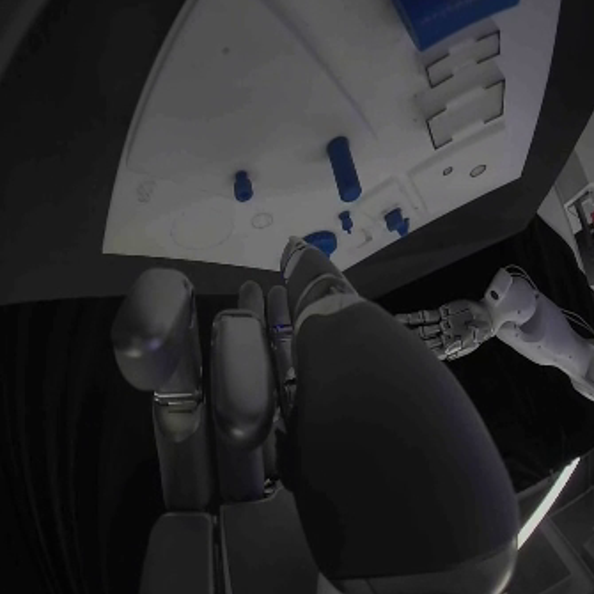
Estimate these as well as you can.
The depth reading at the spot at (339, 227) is thirty-one centimetres.
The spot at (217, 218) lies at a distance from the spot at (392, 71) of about eighteen centimetres.
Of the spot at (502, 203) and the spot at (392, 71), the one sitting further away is the spot at (502, 203).
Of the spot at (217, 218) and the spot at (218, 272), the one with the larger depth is the spot at (218, 272).
